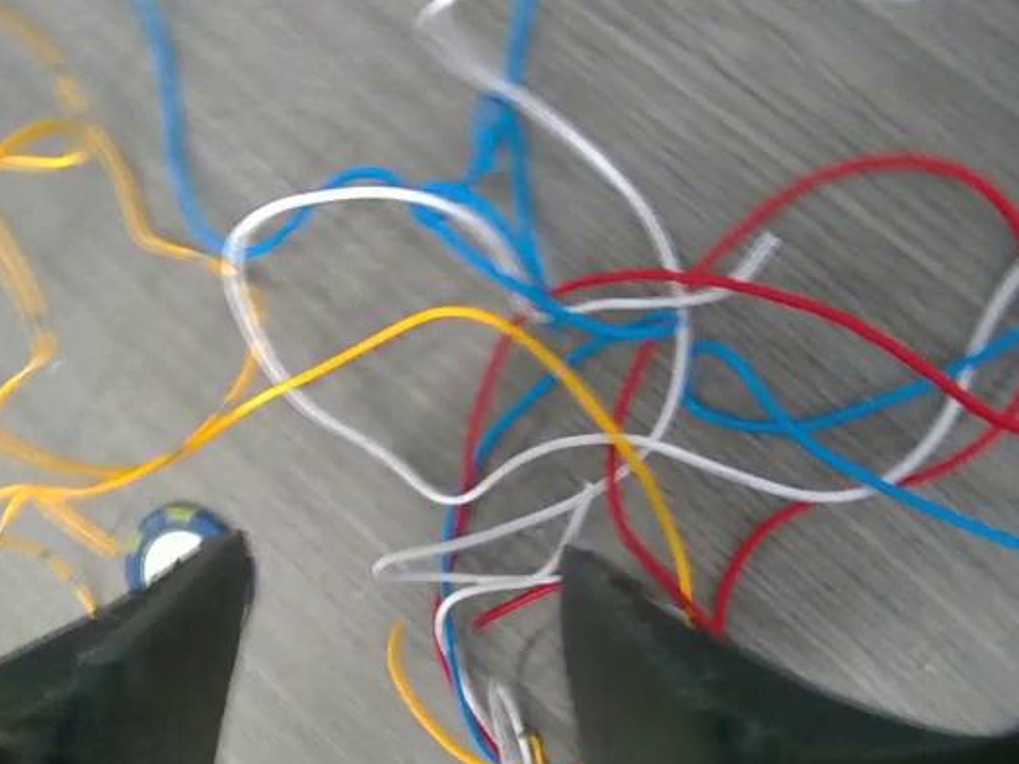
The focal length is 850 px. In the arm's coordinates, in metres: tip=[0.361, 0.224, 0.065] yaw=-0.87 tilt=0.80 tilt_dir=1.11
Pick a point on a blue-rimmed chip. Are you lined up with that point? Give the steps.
Blue-rimmed chip: at (172, 531)
Going straight down, the gripper lands at: (481, 509)
Gap right in the picture ≈ -0.087 m
Gap up in the picture ≈ -0.013 m
Picture right, in the arm's axes = (cos(yaw), sin(yaw)) = (cos(-0.87), sin(-0.87)) = (0.645, -0.764)
Picture up, in the arm's axes = (-sin(yaw), cos(yaw)) = (0.764, 0.645)
Move = gap right × picture right + gap up × picture up = -0.087 × (0.645, -0.764) + (-0.013) × (0.764, 0.645) = (-0.066, 0.058) m
Goal = tip + move = (0.361, 0.224) + (-0.066, 0.058) = (0.295, 0.282) m
Length of the move = √((-0.066)² + 0.058²) = 0.088 m
Lined up (within 0.02 m)? 0.088 ≥ 0.02, so no
